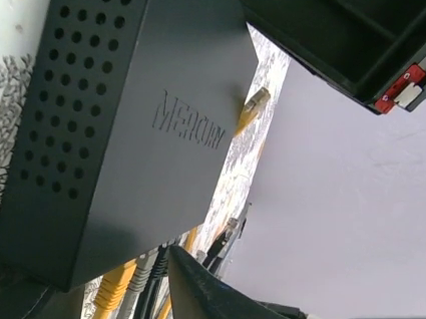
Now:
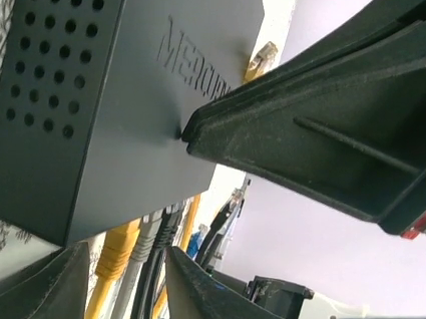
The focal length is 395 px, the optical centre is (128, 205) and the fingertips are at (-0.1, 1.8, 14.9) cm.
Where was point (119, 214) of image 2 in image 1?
[118, 258]
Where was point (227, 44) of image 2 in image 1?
[220, 93]
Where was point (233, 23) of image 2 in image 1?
[226, 74]
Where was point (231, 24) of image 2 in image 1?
[224, 76]
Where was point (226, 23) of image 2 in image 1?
[219, 77]
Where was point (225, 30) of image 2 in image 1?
[218, 83]
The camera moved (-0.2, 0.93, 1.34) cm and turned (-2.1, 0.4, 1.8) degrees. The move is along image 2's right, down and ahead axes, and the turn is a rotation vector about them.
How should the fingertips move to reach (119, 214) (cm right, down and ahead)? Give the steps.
In image 1: (118, 258)
Lens distortion: small
Without the rotation = (118, 258) rotated by (2.1, -0.4, -1.8) degrees = (117, 244)
Parallax in y = 244 - 214 = 30 px
Pixels from centre = 244 - 205 = 39 px
Depth = (focal length * move down - pixels from centre * move ahead) / parallax = (395 * 0.93 - 39 * 1.34) / 30 = (367.35 - 52.26) / 30 = 315.09 / 30 = 10.5 cm
Right of the camera = (x - centre x) * depth / focal length = (119 - 128) * 10.5 / 395 = -0.2 cm
Down from the camera = (y - centre y) * depth / focal length = (214 - 205) * 10.5 / 395 = 0.2 cm
Offset = (right, down, depth) - fingertips = (-0.2, 0.2, 10.5) - (-0.1, 1.8, 14.9) = (-0.1, -1.6, -4.4) cm
Between the fingers? no
